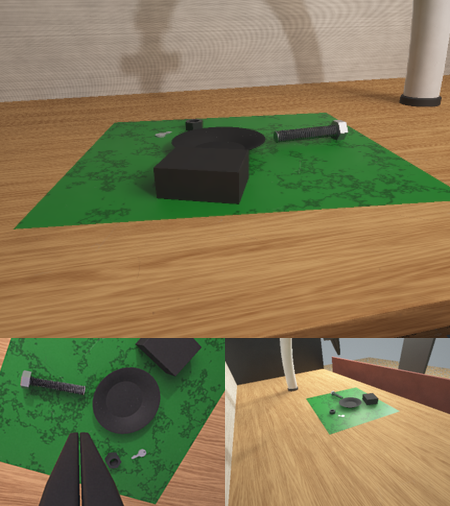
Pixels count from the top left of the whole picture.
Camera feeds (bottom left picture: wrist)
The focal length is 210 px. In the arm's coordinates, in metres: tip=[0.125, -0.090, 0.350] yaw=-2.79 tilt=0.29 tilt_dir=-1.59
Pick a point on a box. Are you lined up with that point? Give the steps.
Box: pixel (168, 344)
Where the gripper would land: (62, 373)
Offset right in the picture ≈ 0.201 m
Offset up in the picture ≈ 0.053 m
Picture right, in the arm's axes = (cos(yaw), sin(yaw)) = (cos(-2.79), sin(-2.79)) = (-0.939, -0.344)
Picture up, in the arm's axes = (-sin(yaw), cos(yaw)) = (0.344, -0.939)
Move = offset right × picture right + offset up × picture up = 0.201 × (-0.939, -0.344) + 0.053 × (0.344, -0.939) = (-0.171, -0.119) m
New position = tip + move = (0.125, -0.090) + (-0.171, -0.119) = (-0.046, -0.209) m
Distance to move = √((-0.171)² + (-0.119)²) = 0.208 m
Lined up (within 0.02 m)? 0.208 ≥ 0.02, so no
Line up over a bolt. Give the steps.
Bolt: pixel (47, 383)
Where the gripper would land: (62, 373)
Offset right in the picture ≈ -0.032 m
Offset up in the picture ≈ -0.014 m
Picture right, in the arm's axes = (cos(yaw), sin(yaw)) = (cos(-2.79), sin(-2.79)) = (-0.939, -0.344)
Picture up, in the arm's axes = (-sin(yaw), cos(yaw)) = (0.344, -0.939)
Move = offset right × picture right + offset up × picture up = -0.032 × (-0.939, -0.344) + (-0.014) × (0.344, -0.939) = (0.025, 0.024) m
New position = tip + move = (0.125, -0.090) + (0.025, 0.024) = (0.150, -0.066) m
Distance to move = √(0.025² + 0.024²) = 0.035 m
Lined up before moving (within 0.02 m)? 0.035 ≥ 0.02, so no
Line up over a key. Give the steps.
Key: pixel (140, 453)
Where the gripper would land: (62, 373)
Offset right in the picture ≈ 0.176 m
Offset up in the picture ≈ -0.204 m
Picture right, in the arm's axes = (cos(yaw), sin(yaw)) = (cos(-2.79), sin(-2.79)) = (-0.939, -0.344)
Picture up, in the arm's axes = (-sin(yaw), cos(yaw)) = (0.344, -0.939)
Move = offset right × picture right + offset up × picture up = 0.176 × (-0.939, -0.344) + (-0.204) × (0.344, -0.939) = (-0.235, 0.131) m
New position = tip + move = (0.125, -0.090) + (-0.235, 0.131) = (-0.110, 0.041) m
Distance to move = √((-0.235)² + 0.131²) = 0.269 m
Lined up before moving (within 0.02 m)? 0.269 ≥ 0.02, so no
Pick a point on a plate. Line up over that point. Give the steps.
Plate: pixel (126, 400)
Where the gripper would land: (62, 373)
Offset right in the picture ≈ 0.135 m
Offset up in the picture ≈ -0.065 m
Picture right, in the arm's axes = (cos(yaw), sin(yaw)) = (cos(-2.79), sin(-2.79)) = (-0.939, -0.344)
Picture up, in the arm's axes = (-sin(yaw), cos(yaw)) = (0.344, -0.939)
Move = offset right × picture right + offset up × picture up = 0.135 × (-0.939, -0.344) + (-0.065) × (0.344, -0.939) = (-0.149, 0.015) m
New position = tip + move = (0.125, -0.090) + (-0.149, 0.015) = (-0.024, -0.075) m
Distance to move = √((-0.149)² + 0.015²) = 0.150 m
Lined up before moving (within 0.02 m)? 0.150 ≥ 0.02, so no
